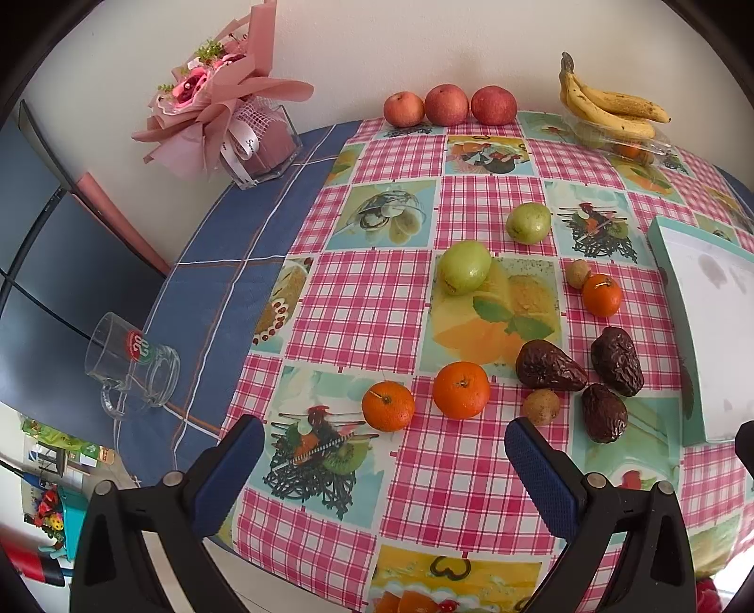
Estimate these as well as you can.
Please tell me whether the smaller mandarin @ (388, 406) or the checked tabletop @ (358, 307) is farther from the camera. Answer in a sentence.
My answer is the checked tabletop.
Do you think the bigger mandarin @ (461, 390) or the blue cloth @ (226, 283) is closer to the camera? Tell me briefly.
Going with the bigger mandarin.
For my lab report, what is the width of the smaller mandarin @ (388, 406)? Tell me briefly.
3.6 cm, roughly.
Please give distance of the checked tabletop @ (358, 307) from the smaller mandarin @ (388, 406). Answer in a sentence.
It's about 10.7 cm.
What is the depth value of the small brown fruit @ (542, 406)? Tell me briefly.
Close to 16.0 cm.
